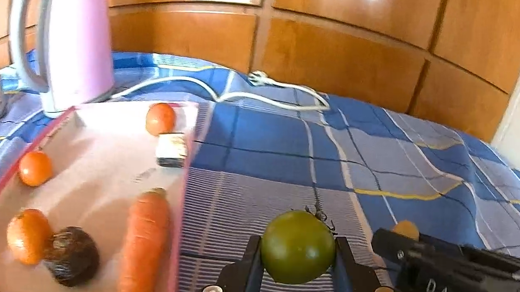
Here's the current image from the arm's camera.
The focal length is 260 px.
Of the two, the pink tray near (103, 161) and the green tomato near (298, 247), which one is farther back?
The pink tray
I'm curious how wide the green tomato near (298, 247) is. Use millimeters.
33 mm
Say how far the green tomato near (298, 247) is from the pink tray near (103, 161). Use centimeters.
23 cm
